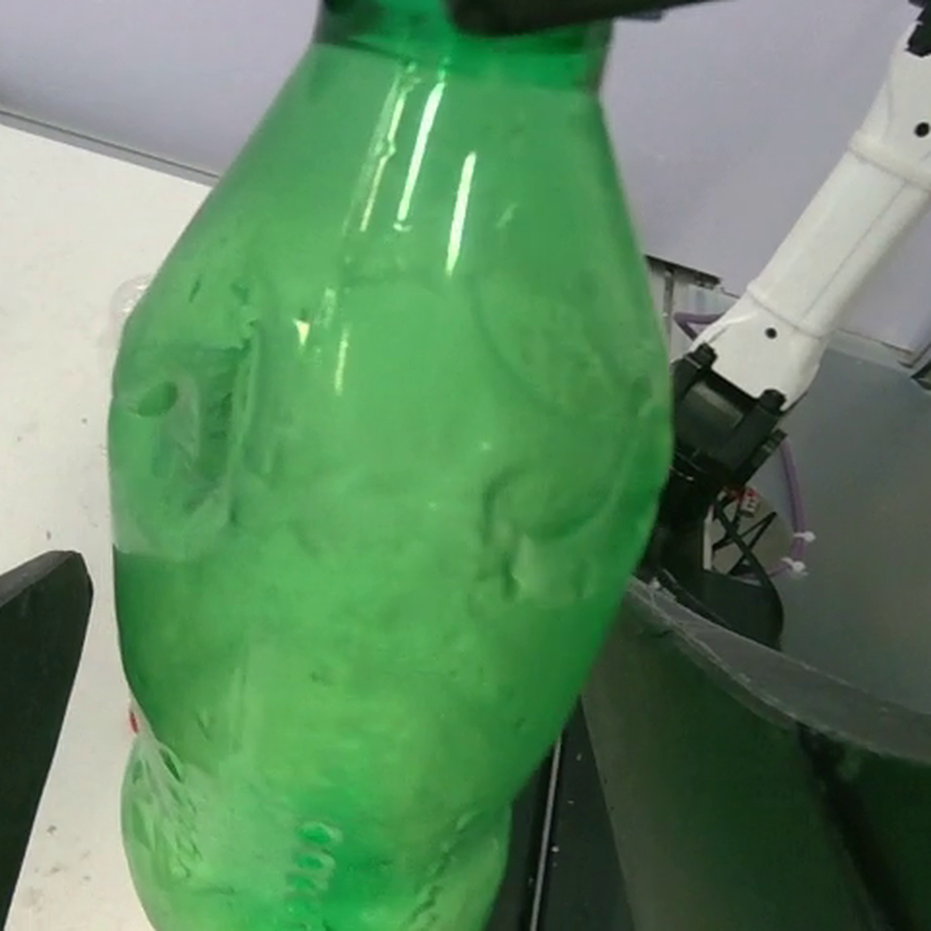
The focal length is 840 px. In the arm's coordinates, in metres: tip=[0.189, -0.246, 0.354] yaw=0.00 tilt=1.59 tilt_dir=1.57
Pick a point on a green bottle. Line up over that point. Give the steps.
Green bottle: at (390, 427)
Spot straight below the gripper: below the picture
Error right in the picture ≈ -0.003 m
Error up in the picture ≈ -0.032 m (as if seen from straight overhead; perspective puts the point's pixel above the landing spot)
Picture right, in the arm's axes = (cos(yaw), sin(yaw)) = (cos(0.00), sin(0.00)) = (1.000, 0.000)
Picture up, in the arm's axes = (-sin(yaw), cos(yaw)) = (0.000, 1.000)
Move = error right × picture right + error up × picture up = -0.003 × (1.000, 0.000) + (-0.032) × (0.000, 1.000) = (-0.003, -0.032) m
Target = tip + move = (0.189, -0.246) + (-0.003, -0.032) = (0.186, -0.278) m
Length of the move = √((-0.003)² + (-0.032)²) = 0.032 m
Lined up before moving (within 0.02 m)? 0.032 ≥ 0.02, so no
